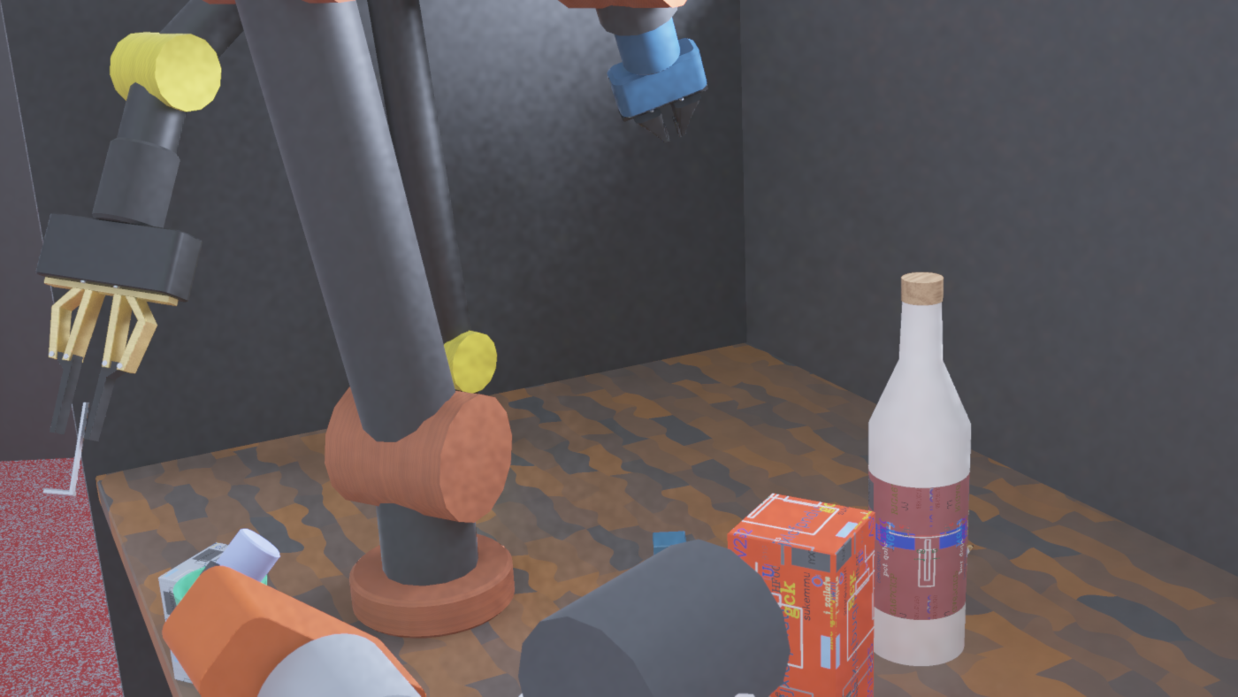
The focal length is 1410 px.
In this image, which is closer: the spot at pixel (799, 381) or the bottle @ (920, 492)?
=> The bottle @ (920, 492)
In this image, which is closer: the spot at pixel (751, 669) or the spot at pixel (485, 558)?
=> The spot at pixel (751, 669)
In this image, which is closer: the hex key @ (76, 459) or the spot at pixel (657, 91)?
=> The hex key @ (76, 459)
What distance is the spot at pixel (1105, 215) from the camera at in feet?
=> About 4.1 ft
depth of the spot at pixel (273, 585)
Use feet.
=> About 4.2 ft
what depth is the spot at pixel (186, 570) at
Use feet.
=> About 3.6 ft
